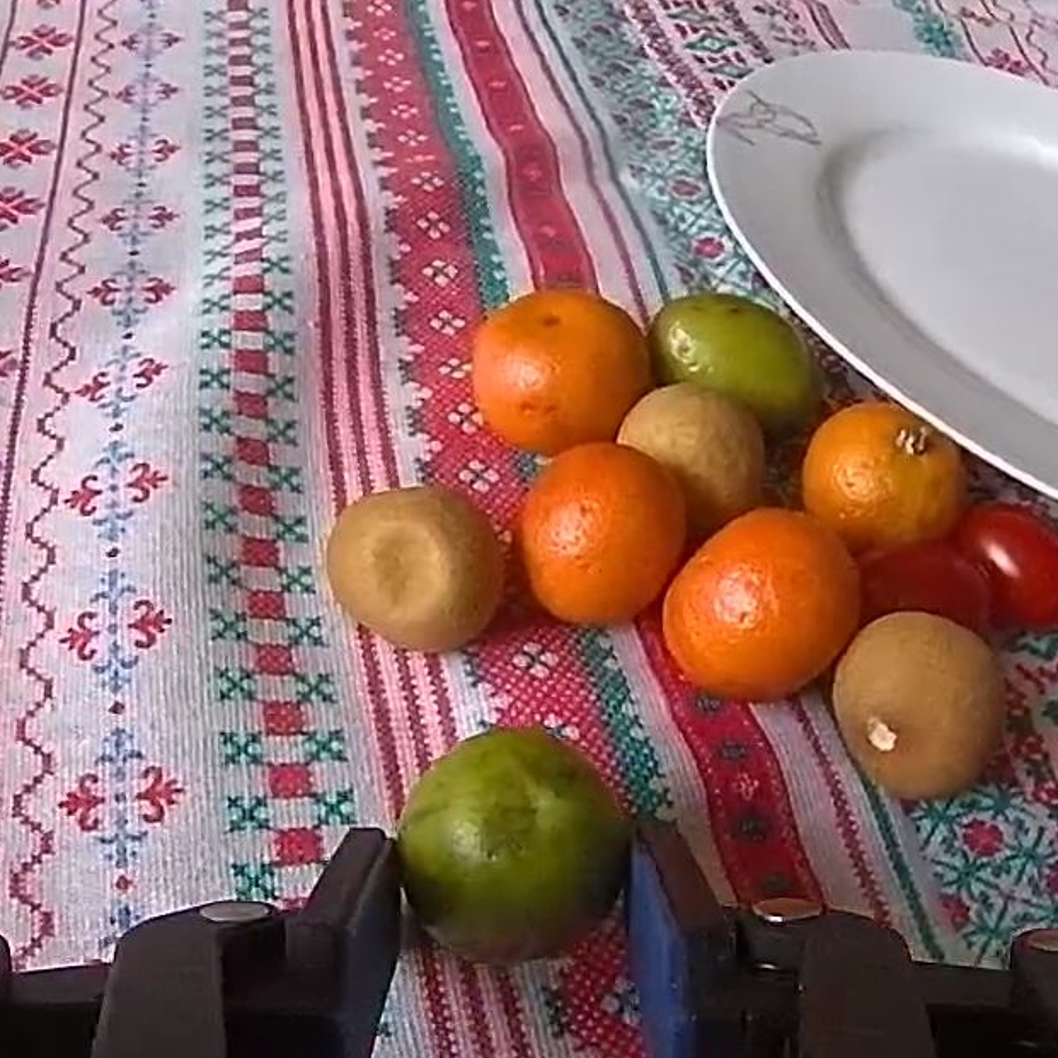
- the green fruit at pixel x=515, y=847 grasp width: 2.7 centimetres
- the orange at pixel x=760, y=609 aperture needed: 3.2 centimetres
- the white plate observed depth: 29.5 centimetres
